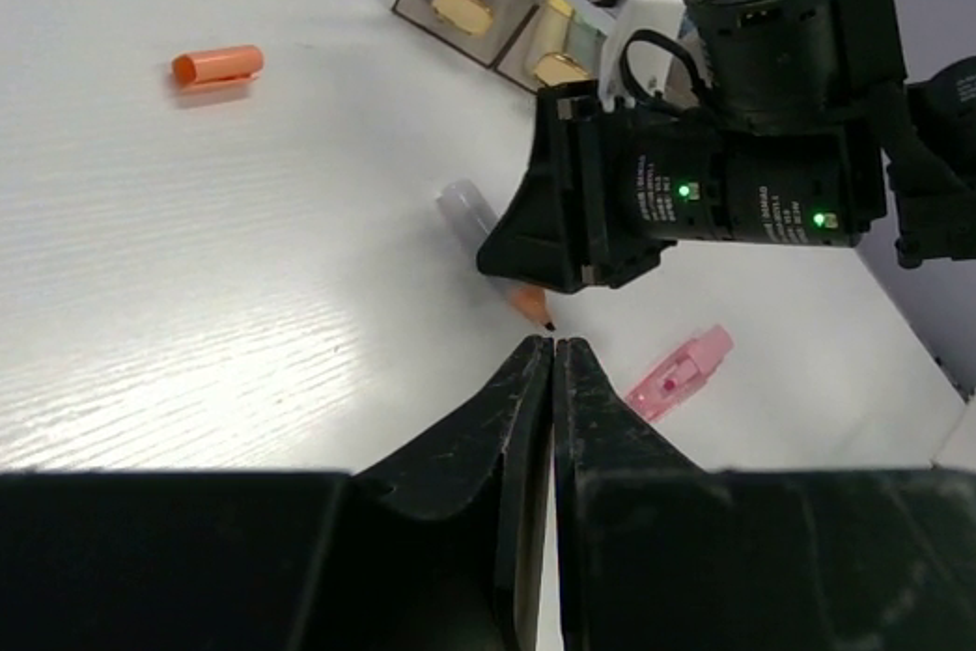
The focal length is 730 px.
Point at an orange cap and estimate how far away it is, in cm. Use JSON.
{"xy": [211, 68], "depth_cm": 35.5}
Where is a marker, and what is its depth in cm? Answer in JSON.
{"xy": [465, 207], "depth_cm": 43.2}
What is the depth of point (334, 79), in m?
0.424
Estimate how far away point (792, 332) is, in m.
0.568
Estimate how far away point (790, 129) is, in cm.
27.2
